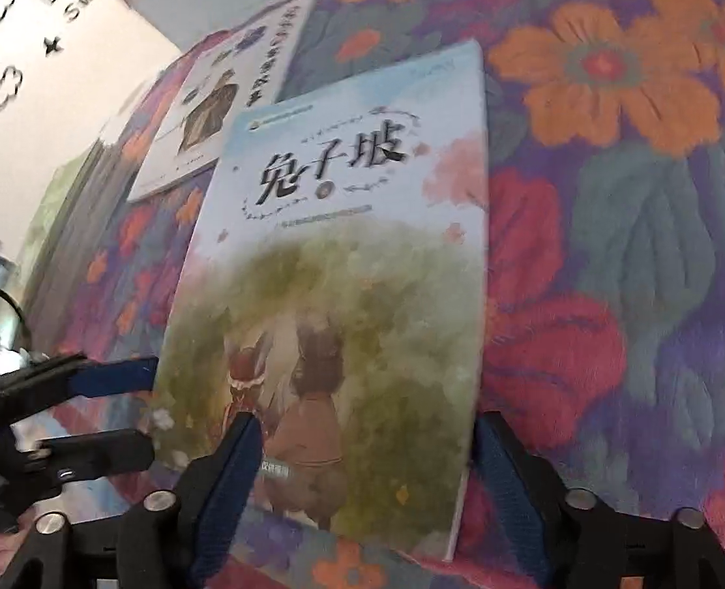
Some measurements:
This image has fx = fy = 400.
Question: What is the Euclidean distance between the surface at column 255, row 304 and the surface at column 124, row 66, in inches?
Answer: 74.0 in

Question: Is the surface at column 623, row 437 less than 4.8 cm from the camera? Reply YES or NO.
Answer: NO

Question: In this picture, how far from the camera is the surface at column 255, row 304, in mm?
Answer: 182 mm

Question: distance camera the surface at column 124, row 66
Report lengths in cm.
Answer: 136.2 cm

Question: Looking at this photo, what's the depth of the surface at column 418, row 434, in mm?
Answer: 124 mm

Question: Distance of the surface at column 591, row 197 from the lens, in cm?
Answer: 12.4 cm

